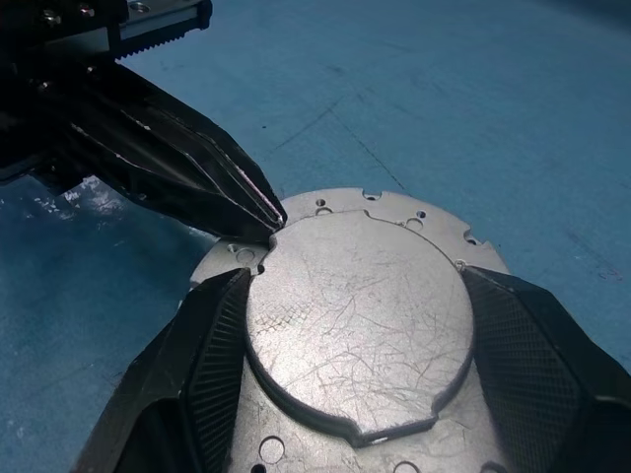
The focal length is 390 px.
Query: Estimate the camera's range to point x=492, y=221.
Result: 15.4 cm.
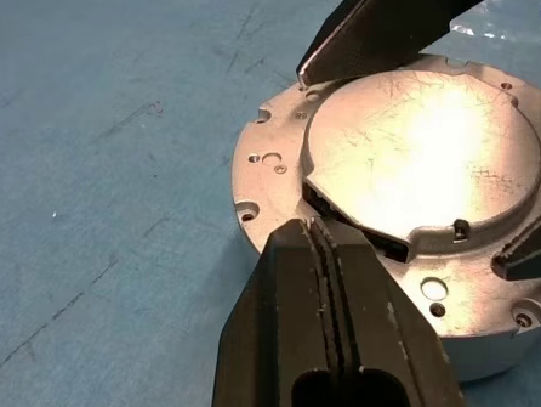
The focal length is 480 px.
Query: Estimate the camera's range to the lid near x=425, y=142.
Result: 11.8 cm.
